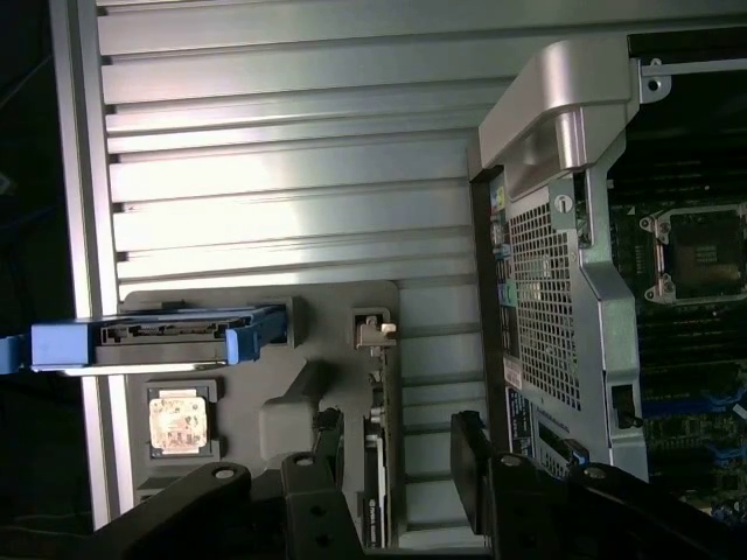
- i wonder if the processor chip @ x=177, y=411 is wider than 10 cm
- No.
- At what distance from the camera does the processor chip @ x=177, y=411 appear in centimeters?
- 35.1 cm.
